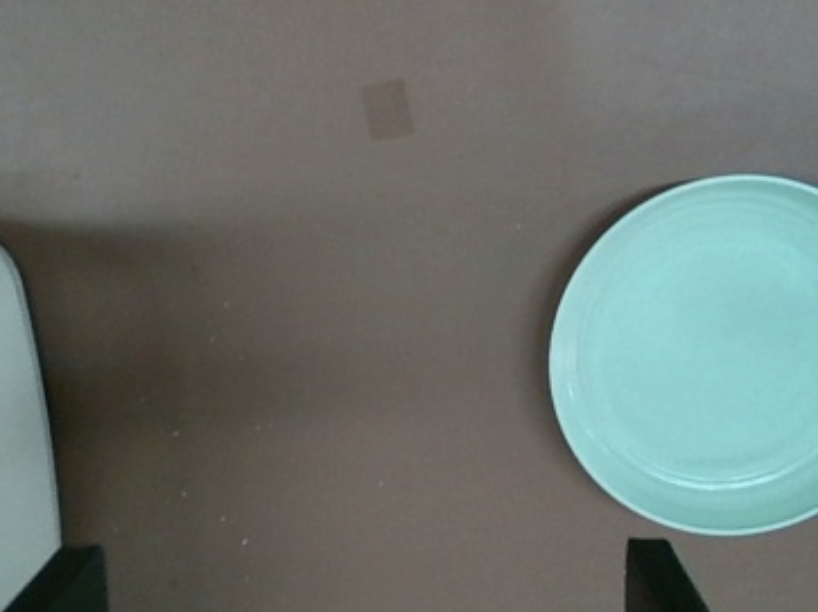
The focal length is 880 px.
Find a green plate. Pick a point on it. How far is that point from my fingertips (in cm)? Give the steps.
Where the fingertips would meet: at (372, 562), depth ≈ 16.4 cm
Green plate: at (740, 328), depth ≈ 48.1 cm
Forward = object depth - fingertip depth = 48.1 - 16.4 = 31.7 cm
Right of the fingertips ≈ 18.2 cm
Down from the fingertips ≈ -0.9 cm
Total distance = √(forward² + right² + down²) = √(31.7² + 18.2² + (-0.9)²) = 36.6 cm
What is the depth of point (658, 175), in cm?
47.6
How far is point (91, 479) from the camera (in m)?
0.509
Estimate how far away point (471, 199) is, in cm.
48.0
